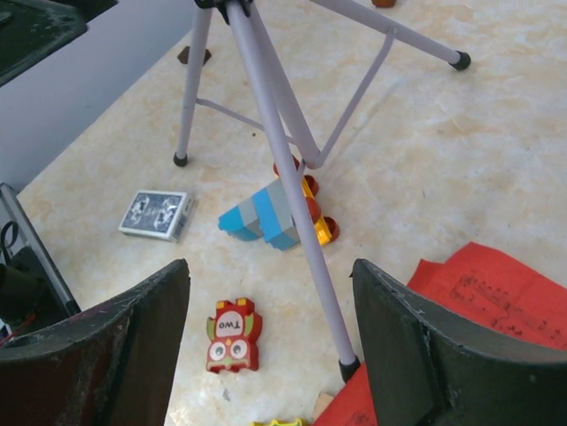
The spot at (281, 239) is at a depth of 40 cm.
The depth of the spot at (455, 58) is 44 cm.
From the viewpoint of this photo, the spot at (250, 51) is 25 cm away.
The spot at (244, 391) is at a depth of 36 cm.
